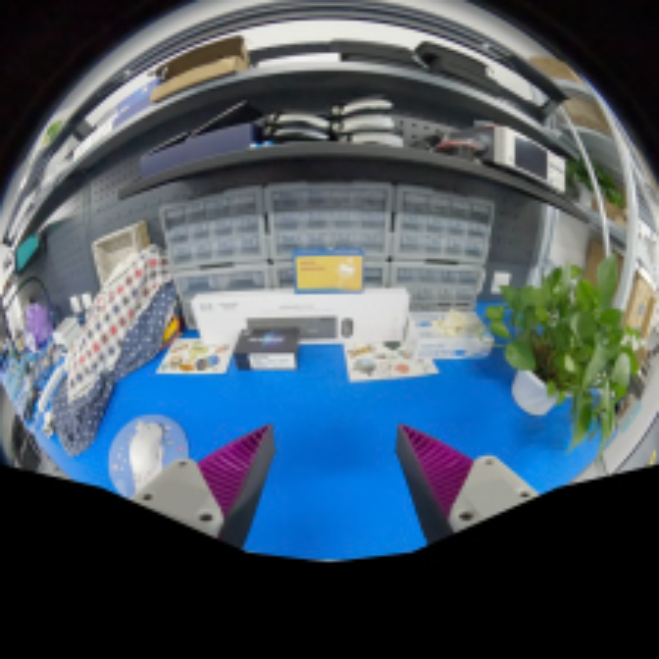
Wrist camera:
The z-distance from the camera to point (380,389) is 20.3 in.
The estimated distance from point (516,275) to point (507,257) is 3.7 in.
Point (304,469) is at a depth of 14.6 in.
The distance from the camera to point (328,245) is 22.7 in.
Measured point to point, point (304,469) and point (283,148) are 20.3 in apart.
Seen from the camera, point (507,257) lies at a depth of 29.2 in.
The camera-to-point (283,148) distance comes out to 12.9 in.
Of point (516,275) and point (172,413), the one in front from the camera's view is point (172,413).
